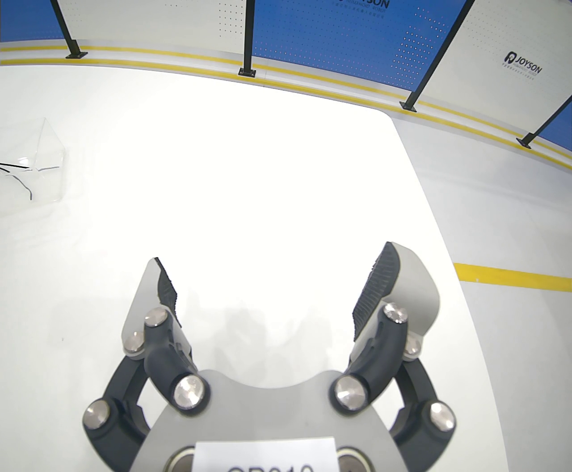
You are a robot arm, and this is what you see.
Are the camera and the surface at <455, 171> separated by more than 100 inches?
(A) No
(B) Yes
A
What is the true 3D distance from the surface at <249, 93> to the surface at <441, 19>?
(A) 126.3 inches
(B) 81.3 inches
B
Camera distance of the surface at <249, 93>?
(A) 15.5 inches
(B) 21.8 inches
A
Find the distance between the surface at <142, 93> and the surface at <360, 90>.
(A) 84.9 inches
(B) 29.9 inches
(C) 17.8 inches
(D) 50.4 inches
A
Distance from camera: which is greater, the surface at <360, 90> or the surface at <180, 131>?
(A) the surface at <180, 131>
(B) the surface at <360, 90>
B
